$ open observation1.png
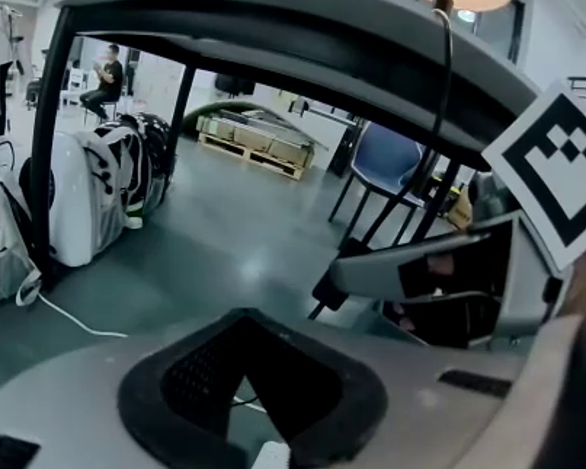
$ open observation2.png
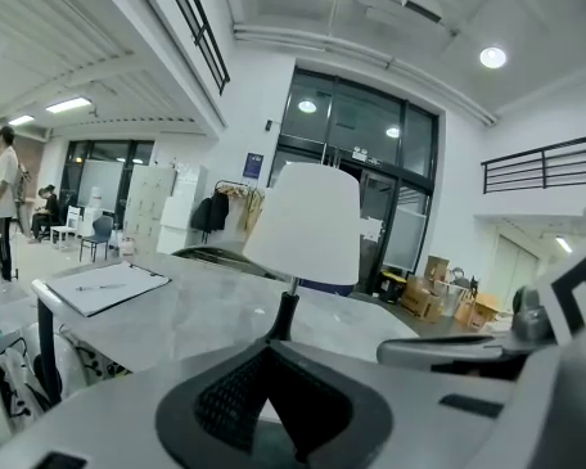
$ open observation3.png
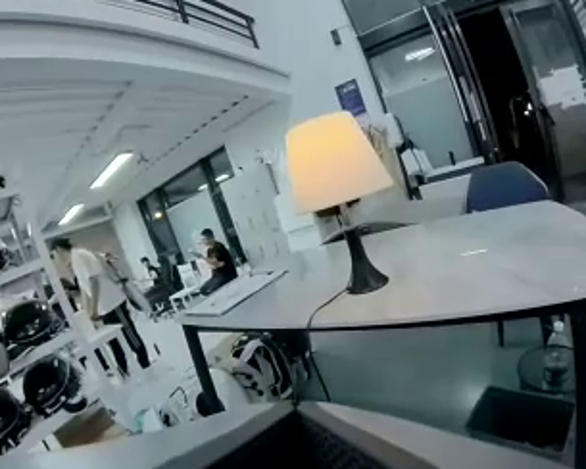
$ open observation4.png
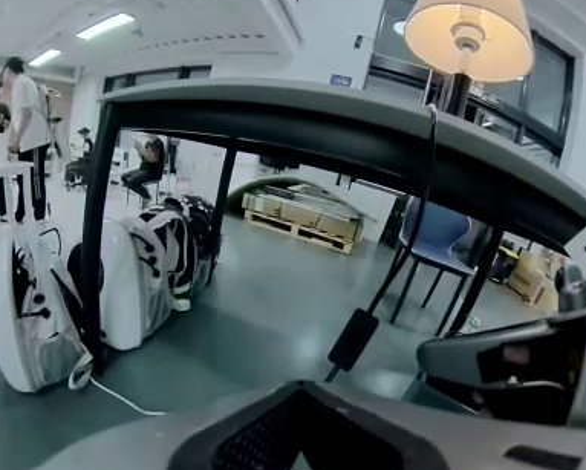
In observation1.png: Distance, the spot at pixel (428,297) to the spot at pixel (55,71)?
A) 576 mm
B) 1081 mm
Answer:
A
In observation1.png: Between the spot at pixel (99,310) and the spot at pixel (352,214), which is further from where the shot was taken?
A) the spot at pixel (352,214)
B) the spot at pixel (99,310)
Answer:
A
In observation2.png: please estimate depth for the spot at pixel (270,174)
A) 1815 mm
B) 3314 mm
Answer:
B
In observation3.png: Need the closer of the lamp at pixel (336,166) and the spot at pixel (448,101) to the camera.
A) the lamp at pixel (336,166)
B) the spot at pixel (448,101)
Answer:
A
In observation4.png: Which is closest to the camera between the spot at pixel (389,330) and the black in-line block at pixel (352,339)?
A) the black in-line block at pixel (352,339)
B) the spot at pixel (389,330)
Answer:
A
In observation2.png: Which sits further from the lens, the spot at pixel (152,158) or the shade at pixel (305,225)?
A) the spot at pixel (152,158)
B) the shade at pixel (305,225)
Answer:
A
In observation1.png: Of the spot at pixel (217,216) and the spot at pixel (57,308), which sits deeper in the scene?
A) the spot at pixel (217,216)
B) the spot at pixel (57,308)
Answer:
A
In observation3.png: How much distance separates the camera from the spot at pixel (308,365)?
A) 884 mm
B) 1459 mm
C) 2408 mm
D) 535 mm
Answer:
B
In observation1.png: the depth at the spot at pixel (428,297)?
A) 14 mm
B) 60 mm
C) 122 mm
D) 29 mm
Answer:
C
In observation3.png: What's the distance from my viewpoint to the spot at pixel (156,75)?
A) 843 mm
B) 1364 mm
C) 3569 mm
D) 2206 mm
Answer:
D
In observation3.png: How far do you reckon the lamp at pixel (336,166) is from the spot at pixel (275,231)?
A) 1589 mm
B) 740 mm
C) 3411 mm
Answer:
C
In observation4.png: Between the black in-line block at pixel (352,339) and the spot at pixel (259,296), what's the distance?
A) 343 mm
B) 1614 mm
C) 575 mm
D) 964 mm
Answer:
D
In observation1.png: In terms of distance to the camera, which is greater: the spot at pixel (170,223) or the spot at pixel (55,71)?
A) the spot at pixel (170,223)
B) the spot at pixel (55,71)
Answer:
A
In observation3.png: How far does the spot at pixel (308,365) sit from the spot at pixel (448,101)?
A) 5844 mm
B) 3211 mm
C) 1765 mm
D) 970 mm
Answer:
B
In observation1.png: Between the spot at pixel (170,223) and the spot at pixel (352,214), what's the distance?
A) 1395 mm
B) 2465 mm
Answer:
A
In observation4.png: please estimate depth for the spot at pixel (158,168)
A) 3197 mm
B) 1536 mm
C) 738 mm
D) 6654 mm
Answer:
A
